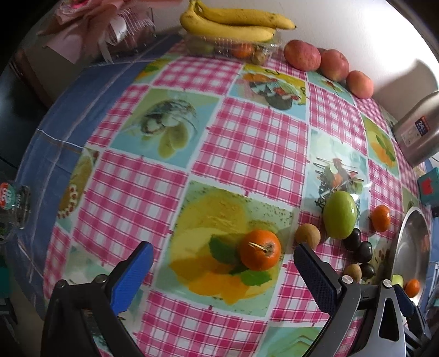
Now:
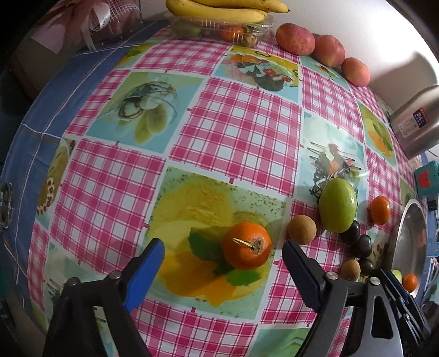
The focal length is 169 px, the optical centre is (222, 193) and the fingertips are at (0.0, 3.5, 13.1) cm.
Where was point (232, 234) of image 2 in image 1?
[247, 240]
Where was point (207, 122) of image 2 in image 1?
[224, 140]
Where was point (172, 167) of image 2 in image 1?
[194, 181]
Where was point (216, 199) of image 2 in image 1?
[233, 209]
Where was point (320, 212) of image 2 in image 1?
[324, 221]
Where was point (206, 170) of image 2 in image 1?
[224, 184]
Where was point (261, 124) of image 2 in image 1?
[272, 142]
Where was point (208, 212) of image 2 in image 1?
[226, 221]
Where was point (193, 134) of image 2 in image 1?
[212, 151]
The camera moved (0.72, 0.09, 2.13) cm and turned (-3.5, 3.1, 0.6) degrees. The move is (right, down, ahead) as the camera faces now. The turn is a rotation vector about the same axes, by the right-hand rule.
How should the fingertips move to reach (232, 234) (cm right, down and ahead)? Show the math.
In image 1: (247, 240)
Lens distortion: small
With the camera's turn undone = (247, 240) rotated by (3.5, -3.1, -0.6) degrees = (238, 229)
Parallax in x = 238 - 232 = 6 px, too small to triangulate
Estimated depth ≈ 11.3 cm
Right of the camera = (x - centre x) · depth / focal length = (232 - 222) · 11.3 / 169 = 0.7 cm
Down from the camera = (y - centre y) · depth / focal length = (234 - 193) · 11.3 / 169 = 2.7 cm
From the fingertips = (right, down, depth) - fingertips = (0.7, 2.7, 11.3) - (0.0, 3.5, 13.1) = (0.7, -0.8, -1.8) cm
If I closed now, would that point be between the fingertips? maybe
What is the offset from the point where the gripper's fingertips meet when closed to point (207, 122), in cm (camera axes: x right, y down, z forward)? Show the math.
In image 1: (224, 140)
Lens distortion: small
With the camera's turn undone = (224, 140) rotated by (3.5, -3.1, -0.6) degrees = (214, 128)
Parallax in x = 214 - 207 = 7 px, too small to triangulate
Estimated depth ≈ 15.9 cm
Right of the camera ≈ -1.5 cm
Down from the camera ≈ -7.1 cm
From the fingertips = (right, down, depth) - fingertips = (-1.5, -7.1, 15.9) - (0.0, 3.5, 13.1) = (-1.5, -10.6, 2.8) cm
If I closed now, would that point be between the fingertips? no
